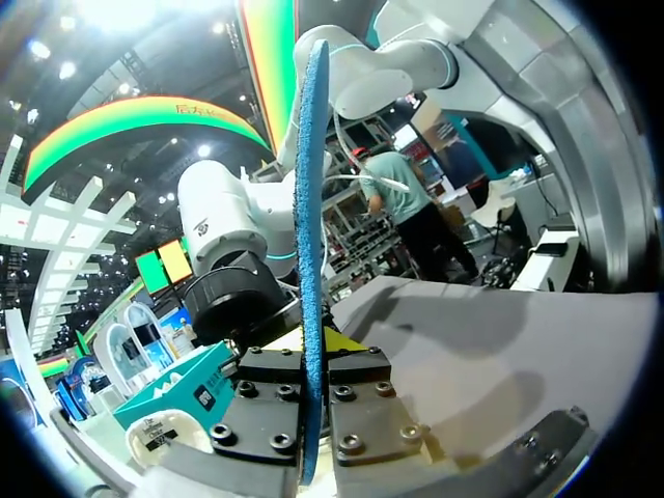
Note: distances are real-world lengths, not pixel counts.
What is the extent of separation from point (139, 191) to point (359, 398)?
6.72m

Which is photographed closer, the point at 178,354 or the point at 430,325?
the point at 430,325

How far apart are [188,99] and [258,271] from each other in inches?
203.43

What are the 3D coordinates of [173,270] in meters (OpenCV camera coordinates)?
(-4.954, 0.723, 5.981)

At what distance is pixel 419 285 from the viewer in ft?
1.78

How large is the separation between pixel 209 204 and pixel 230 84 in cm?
538.3

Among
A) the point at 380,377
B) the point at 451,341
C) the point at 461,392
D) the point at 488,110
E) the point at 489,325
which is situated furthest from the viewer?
the point at 488,110

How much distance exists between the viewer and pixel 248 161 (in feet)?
20.22

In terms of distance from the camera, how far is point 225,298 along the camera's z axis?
138 mm

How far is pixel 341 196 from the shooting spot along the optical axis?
231.1cm

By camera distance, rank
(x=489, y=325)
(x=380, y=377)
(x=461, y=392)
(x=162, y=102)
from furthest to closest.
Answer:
1. (x=162, y=102)
2. (x=489, y=325)
3. (x=461, y=392)
4. (x=380, y=377)

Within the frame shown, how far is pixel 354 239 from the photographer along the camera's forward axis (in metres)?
2.40

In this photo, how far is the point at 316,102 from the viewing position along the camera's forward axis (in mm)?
68

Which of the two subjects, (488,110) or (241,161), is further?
(241,161)

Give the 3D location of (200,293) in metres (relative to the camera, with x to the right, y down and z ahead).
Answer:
(-0.090, 0.033, 0.139)

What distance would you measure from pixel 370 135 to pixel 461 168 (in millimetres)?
2875

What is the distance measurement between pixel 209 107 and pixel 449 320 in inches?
209.42

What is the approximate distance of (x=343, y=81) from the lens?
262mm

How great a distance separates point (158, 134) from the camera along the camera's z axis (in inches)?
121.48

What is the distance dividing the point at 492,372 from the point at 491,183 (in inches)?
90.86

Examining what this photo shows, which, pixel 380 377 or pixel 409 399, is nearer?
pixel 380 377

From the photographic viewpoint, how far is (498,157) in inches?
31.14

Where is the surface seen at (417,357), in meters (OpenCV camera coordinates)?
(0.141, 0.165, 0.282)
